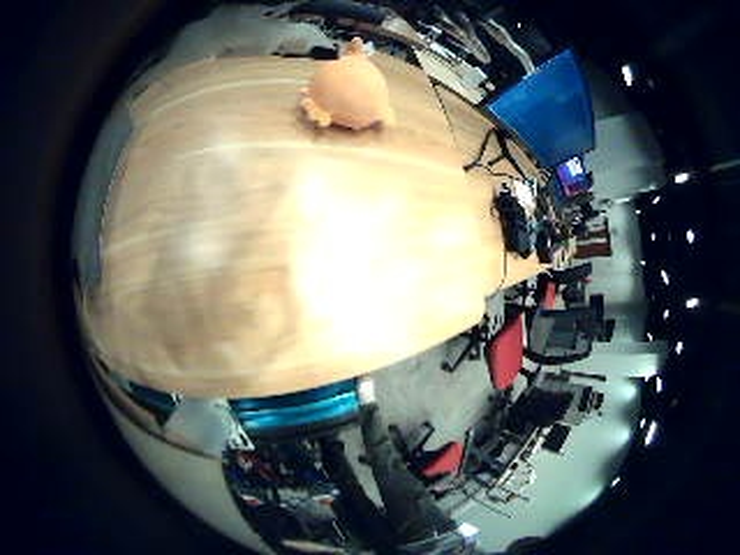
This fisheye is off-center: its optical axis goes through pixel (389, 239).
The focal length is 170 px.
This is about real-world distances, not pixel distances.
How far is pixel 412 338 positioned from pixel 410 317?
33 mm

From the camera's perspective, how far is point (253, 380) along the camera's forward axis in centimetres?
14.0

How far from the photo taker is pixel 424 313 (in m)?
0.257

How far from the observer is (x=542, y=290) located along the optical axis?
1531mm

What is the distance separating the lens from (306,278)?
18.8cm

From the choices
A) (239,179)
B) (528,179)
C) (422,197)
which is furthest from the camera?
(528,179)

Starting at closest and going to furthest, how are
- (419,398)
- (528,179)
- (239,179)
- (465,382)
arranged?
(239,179) → (528,179) → (419,398) → (465,382)

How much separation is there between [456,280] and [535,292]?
2.170m

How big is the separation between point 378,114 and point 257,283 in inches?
10.60

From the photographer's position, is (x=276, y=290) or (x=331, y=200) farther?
(x=331, y=200)

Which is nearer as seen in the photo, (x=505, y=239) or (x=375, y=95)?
(x=375, y=95)

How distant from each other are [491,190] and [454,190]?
0.890ft

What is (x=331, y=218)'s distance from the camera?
0.210 metres

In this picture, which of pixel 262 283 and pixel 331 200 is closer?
pixel 262 283

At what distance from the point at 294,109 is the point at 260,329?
12.11 inches

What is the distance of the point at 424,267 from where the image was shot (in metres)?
0.266

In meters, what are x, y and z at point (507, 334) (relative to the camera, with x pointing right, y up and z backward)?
(0.728, -0.482, -0.836)

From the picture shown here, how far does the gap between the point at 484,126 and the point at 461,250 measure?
0.660 m

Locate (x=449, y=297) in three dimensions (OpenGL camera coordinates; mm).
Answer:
(111, -76, -285)

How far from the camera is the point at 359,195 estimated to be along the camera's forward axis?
231 millimetres

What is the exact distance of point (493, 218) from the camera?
0.471m

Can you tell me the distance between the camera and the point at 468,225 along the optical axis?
1.092 ft

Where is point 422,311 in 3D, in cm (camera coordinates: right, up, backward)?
(5.6, -8.9, -25.5)
